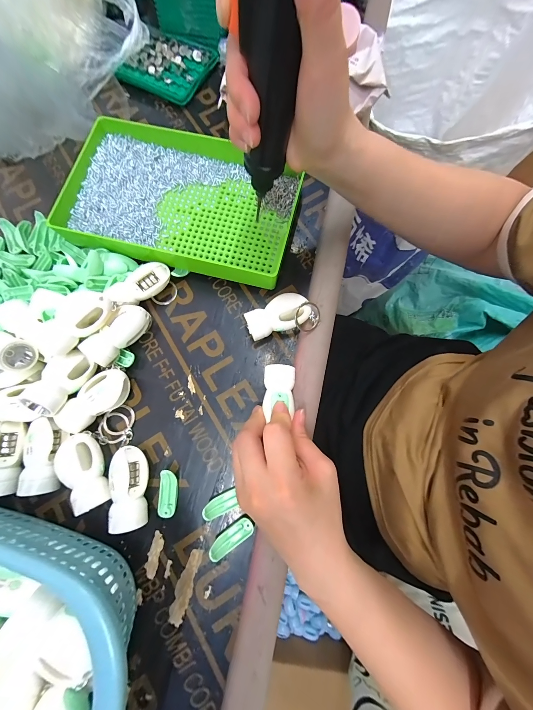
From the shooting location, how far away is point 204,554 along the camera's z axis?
23.3cm

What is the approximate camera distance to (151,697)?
0.211 meters

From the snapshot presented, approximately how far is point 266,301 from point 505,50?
578mm

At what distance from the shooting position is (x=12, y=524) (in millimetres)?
203

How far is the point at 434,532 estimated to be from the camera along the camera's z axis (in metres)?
0.261

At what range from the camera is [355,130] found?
17.9cm

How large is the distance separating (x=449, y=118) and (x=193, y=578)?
0.842 m

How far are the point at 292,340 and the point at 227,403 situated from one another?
9.4 centimetres

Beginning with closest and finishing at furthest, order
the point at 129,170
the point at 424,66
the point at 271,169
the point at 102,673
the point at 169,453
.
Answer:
the point at 102,673 < the point at 271,169 < the point at 169,453 < the point at 129,170 < the point at 424,66

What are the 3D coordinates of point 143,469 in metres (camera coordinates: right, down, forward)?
(-0.113, 0.105, 0.237)

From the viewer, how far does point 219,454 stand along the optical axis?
0.826 ft

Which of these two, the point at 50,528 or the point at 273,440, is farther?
the point at 50,528

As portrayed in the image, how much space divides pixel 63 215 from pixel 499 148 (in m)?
0.526

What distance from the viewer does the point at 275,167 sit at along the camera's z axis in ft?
0.693

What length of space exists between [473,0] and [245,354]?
0.649 meters

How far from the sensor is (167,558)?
233mm

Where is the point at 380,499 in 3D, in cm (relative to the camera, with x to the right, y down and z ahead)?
(13.4, 17.0, 30.4)

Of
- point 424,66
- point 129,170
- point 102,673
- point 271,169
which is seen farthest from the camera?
point 424,66

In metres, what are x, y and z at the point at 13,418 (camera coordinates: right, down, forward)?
(-0.227, 0.057, 0.232)

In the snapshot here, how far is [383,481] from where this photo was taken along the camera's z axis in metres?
0.303

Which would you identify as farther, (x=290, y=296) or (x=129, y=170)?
(x=129, y=170)

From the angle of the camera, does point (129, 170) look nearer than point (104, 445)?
No

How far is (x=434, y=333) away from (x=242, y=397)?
0.608 m
